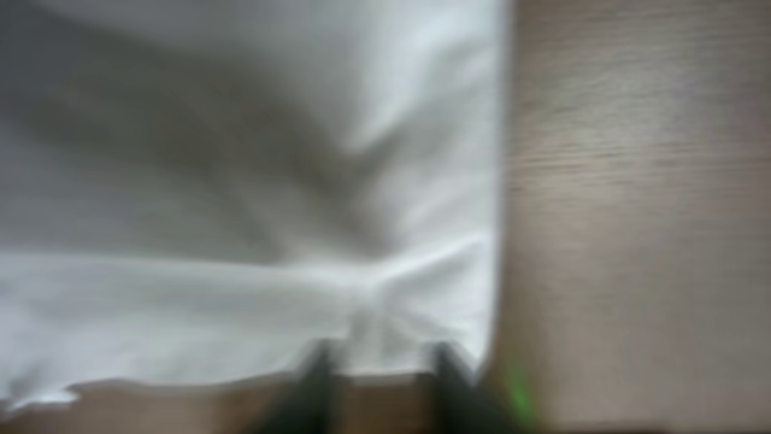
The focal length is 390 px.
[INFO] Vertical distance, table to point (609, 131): 0 mm.
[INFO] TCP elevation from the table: 43 mm.
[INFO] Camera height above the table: 88 mm.
